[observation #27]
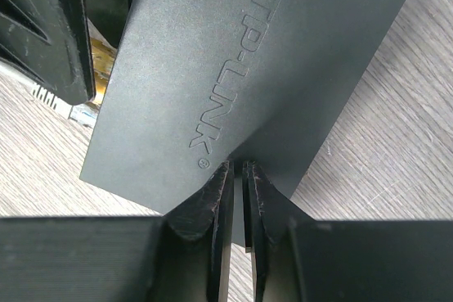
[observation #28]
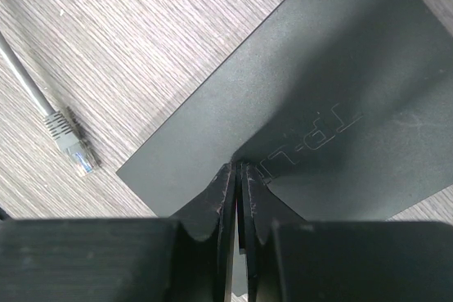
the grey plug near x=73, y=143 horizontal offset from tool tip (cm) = 11 to the left
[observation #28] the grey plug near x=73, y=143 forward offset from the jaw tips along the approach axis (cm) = 4
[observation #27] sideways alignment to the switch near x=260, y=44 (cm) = 1 to the right
